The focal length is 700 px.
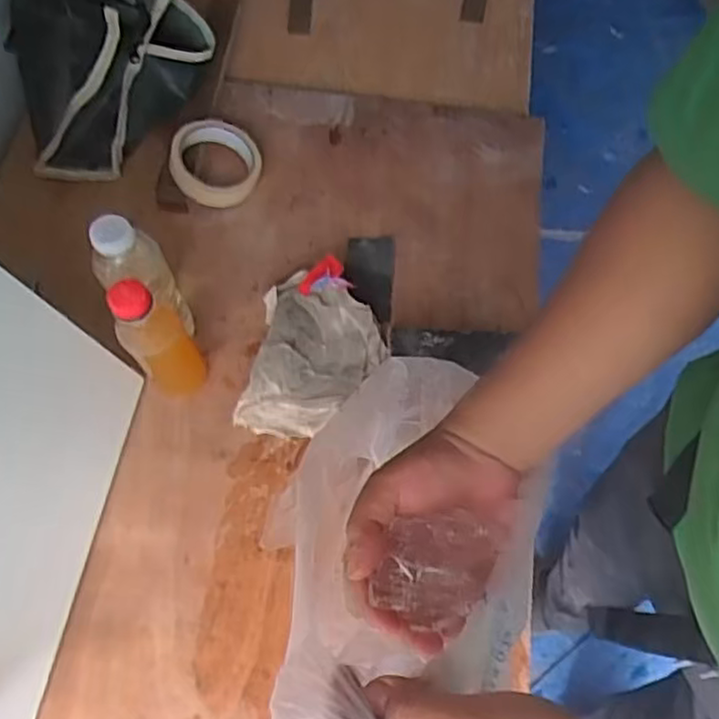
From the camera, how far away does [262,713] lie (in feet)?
1.929

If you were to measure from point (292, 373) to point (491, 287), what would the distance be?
23.0 centimetres

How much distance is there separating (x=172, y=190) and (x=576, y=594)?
0.821 meters

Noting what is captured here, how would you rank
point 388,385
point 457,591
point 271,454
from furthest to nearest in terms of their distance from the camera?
point 271,454 > point 388,385 > point 457,591

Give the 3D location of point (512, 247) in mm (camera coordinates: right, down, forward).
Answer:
(166, -122, 744)

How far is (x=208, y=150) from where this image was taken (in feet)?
2.629

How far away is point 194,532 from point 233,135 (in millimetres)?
432

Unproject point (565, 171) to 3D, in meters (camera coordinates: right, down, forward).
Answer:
(0.456, -0.417, 1.512)

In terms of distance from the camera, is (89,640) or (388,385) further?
(89,640)

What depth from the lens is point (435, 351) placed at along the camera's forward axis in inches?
27.20

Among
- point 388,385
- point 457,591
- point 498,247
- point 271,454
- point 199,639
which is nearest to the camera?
point 457,591

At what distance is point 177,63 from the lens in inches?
31.20

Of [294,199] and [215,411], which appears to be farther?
[294,199]

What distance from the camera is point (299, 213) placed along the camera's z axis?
78.2cm

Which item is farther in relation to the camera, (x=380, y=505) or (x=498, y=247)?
(x=498, y=247)

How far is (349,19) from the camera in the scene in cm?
90.4

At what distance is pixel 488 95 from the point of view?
906mm

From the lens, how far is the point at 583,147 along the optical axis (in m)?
1.504

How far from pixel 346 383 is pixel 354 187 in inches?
9.72

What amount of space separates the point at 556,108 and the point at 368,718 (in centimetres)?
144.2

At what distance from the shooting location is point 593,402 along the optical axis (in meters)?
0.422

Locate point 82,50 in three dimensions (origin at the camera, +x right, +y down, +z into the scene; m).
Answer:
(-0.284, -0.318, 0.732)

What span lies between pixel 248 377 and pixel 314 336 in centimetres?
7.6
